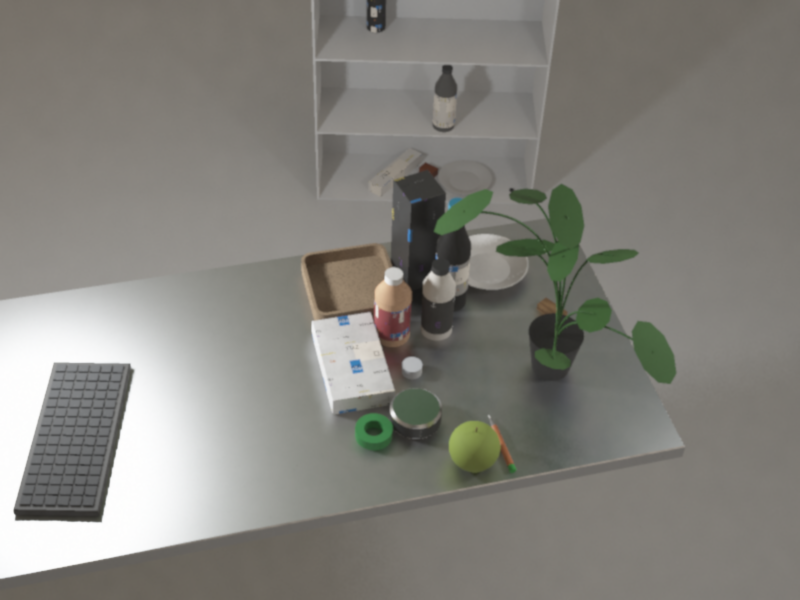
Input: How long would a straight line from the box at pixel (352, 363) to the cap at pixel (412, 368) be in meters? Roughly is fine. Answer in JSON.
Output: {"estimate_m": 0.1}
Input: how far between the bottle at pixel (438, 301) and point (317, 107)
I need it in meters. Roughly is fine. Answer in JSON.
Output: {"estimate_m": 1.5}
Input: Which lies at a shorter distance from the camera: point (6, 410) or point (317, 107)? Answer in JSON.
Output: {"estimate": "point (6, 410)"}
